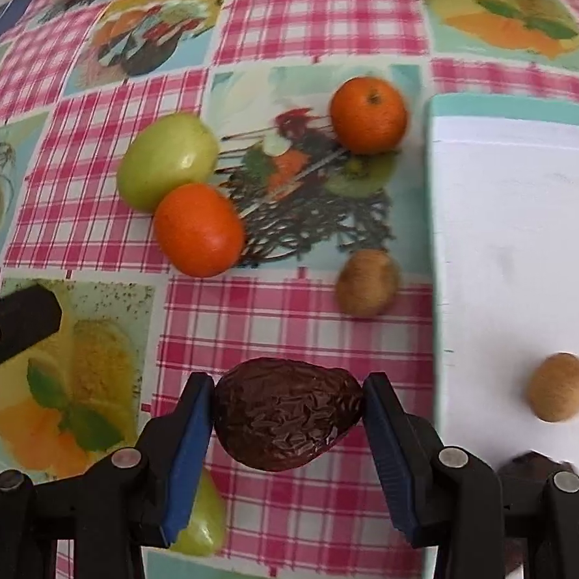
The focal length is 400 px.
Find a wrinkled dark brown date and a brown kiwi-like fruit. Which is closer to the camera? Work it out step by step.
Wrinkled dark brown date: pixel (289, 416), depth ≈ 10.4 cm
Brown kiwi-like fruit: pixel (367, 282), depth ≈ 14.2 cm
Comparison: 10.4 < 14.2
Closer: wrinkled dark brown date
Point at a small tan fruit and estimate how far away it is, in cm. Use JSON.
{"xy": [559, 387], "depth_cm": 11.4}
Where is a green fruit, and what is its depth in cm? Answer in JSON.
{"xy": [168, 158], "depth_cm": 15.9}
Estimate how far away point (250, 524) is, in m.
0.144
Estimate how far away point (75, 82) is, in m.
0.236
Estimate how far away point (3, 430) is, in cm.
17.6
